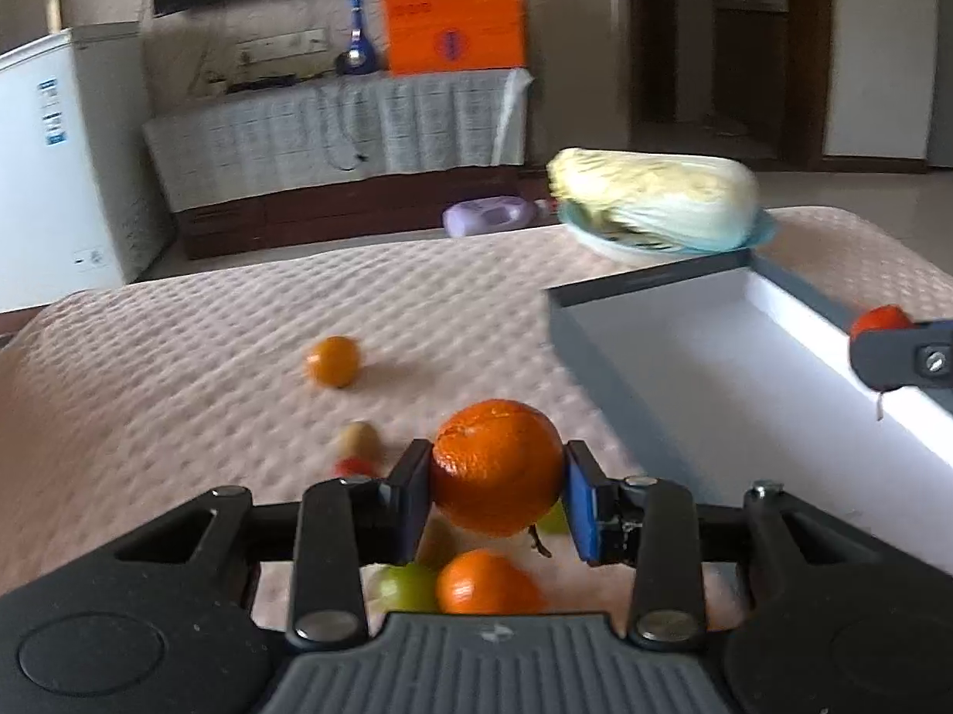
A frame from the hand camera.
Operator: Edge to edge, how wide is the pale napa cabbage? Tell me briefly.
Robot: The pale napa cabbage: about 7.4 centimeters.
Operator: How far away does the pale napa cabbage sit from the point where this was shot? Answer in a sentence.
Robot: The pale napa cabbage sits about 46.3 centimeters away.
